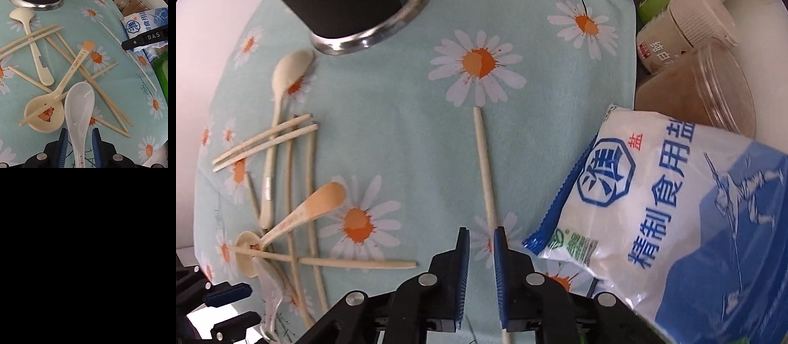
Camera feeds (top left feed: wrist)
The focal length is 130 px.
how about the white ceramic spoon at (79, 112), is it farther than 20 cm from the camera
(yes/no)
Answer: No.
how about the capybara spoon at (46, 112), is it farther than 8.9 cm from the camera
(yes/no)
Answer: Yes.
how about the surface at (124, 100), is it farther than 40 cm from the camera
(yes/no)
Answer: No.
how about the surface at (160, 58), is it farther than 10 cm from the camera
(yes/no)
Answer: Yes.
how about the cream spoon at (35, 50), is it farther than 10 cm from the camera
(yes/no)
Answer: Yes.
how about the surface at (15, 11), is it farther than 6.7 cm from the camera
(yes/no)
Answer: Yes.
